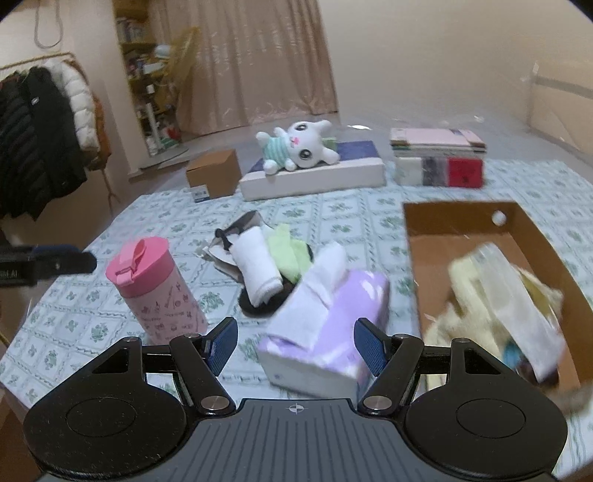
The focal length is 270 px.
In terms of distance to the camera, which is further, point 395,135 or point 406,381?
point 395,135

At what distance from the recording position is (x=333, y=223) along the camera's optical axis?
52.8 centimetres

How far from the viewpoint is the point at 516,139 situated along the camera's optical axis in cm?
88.6

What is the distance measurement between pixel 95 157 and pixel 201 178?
0.83m

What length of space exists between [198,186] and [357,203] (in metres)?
0.45

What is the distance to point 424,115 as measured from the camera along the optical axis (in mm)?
1243

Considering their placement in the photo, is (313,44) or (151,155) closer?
(313,44)

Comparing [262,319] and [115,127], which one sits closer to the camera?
[262,319]

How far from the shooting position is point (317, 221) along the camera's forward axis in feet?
1.79

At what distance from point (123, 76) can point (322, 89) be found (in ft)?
4.97

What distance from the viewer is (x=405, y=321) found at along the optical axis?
0.30m

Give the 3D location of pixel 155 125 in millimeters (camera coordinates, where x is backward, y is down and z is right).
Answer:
(-1599, -904, -969)

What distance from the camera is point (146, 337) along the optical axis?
14.25 inches

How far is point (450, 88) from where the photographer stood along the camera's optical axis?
3.679 feet

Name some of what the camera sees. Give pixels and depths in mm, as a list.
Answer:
- purple tissue pack (333, 326): 239 mm
- brown cardboard box (533, 256): 301 mm
- green cloth (285, 248): 389 mm
- rolled white towel (257, 267): 363 mm
- yellow towel (463, 293): 255 mm
- plush rabbit (300, 146): 615 mm

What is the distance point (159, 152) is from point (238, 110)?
0.74 meters

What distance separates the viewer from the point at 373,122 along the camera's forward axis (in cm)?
130.0

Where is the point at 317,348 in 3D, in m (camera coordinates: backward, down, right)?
(-0.223, 0.077, 0.018)
